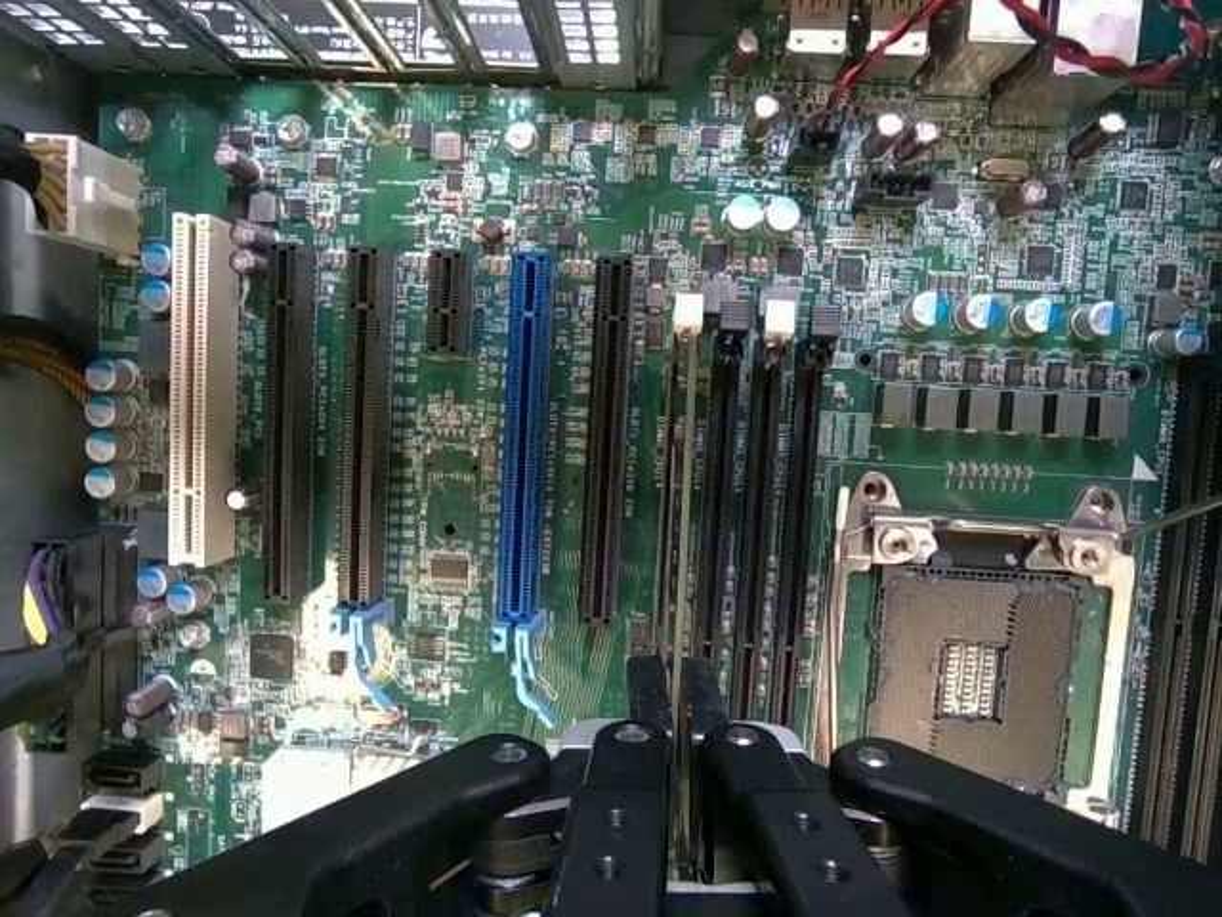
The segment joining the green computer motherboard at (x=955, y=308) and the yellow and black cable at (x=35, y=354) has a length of 0.224 metres.
